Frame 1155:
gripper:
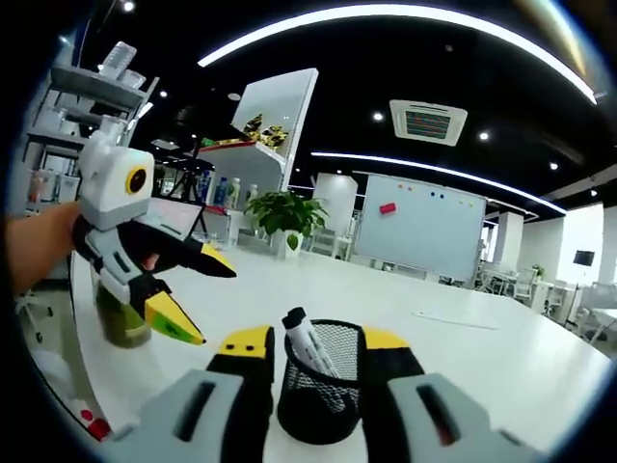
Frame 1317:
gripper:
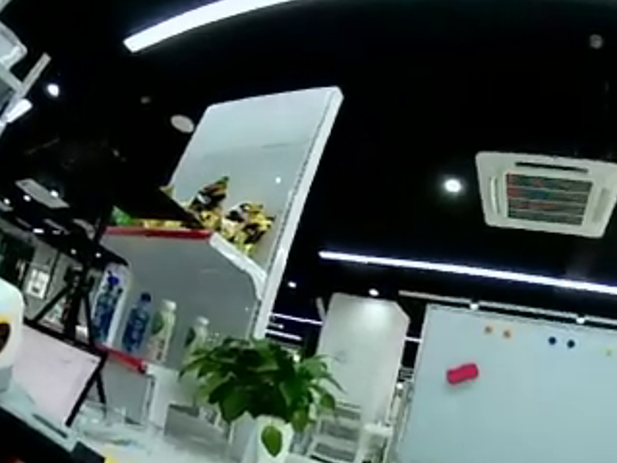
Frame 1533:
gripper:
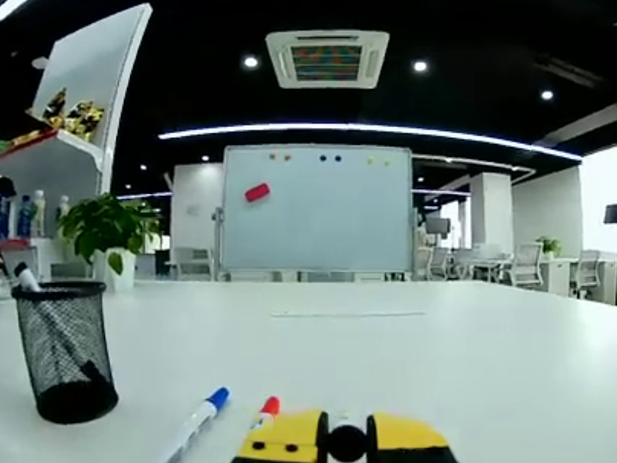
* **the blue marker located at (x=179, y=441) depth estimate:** 14.7 centimeters
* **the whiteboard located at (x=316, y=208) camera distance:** 145.3 centimeters
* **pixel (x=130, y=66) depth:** 119.1 centimeters
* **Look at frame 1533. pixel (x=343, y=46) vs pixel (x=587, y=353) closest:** Pixel (x=587, y=353)
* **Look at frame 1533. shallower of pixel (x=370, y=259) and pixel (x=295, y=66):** Pixel (x=370, y=259)
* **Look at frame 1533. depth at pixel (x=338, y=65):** 254.4 centimeters
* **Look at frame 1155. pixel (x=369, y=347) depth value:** 8.0 centimeters
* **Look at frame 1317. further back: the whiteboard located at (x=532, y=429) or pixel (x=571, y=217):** Pixel (x=571, y=217)
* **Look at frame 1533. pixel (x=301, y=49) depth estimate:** 232.9 centimeters
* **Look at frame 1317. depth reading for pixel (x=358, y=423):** 342.8 centimeters
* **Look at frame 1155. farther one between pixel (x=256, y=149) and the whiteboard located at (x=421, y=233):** The whiteboard located at (x=421, y=233)
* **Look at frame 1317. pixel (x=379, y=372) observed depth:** 500.1 centimeters
